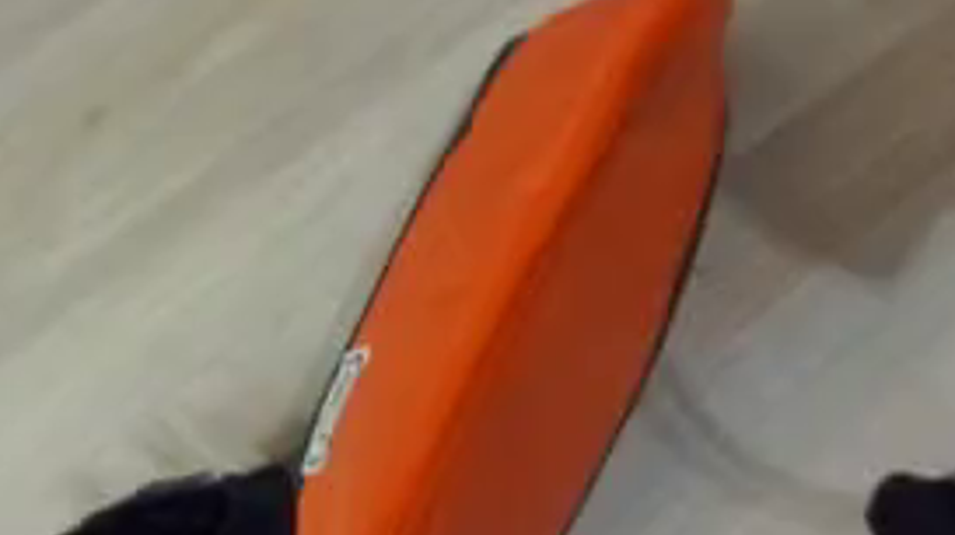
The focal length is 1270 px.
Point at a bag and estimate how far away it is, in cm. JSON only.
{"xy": [533, 288], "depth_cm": 31.3}
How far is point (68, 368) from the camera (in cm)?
41.2
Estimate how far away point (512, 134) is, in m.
0.343
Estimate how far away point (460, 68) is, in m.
0.440
